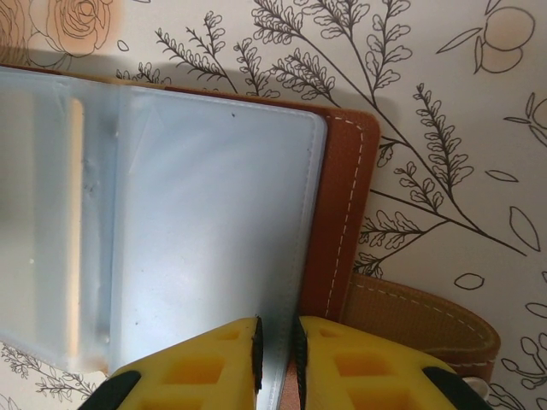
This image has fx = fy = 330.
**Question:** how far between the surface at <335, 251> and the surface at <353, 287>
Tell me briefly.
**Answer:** 0.012 m or so.

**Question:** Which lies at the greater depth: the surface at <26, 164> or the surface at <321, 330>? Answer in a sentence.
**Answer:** I'd go with the surface at <26, 164>.

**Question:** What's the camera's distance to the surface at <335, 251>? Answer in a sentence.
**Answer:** The surface at <335, 251> sits about 0.084 m away.

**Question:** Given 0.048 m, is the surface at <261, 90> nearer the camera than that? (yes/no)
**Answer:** no

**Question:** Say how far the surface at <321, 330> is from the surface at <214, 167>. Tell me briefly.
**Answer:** Around 0.049 m.

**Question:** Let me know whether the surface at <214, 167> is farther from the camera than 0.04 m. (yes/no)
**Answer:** yes

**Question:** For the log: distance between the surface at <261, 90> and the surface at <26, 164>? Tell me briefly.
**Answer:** About 0.079 m.

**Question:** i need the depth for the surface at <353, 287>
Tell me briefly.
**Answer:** Depth: 0.088 m.

